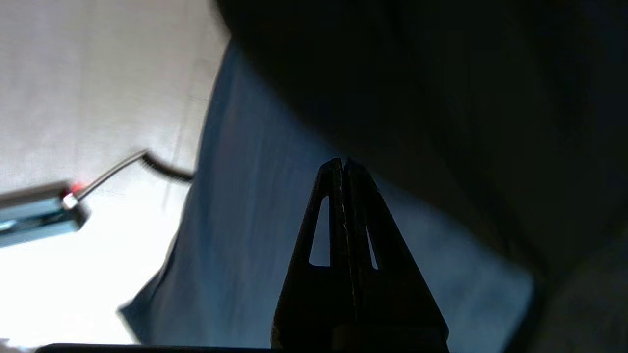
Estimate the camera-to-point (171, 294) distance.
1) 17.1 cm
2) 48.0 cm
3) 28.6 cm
3) 28.6 cm
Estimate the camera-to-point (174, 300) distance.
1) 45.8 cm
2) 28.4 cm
2) 28.4 cm
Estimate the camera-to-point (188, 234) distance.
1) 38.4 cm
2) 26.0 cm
2) 26.0 cm
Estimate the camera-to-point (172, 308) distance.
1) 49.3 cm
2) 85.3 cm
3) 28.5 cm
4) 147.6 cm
3) 28.5 cm
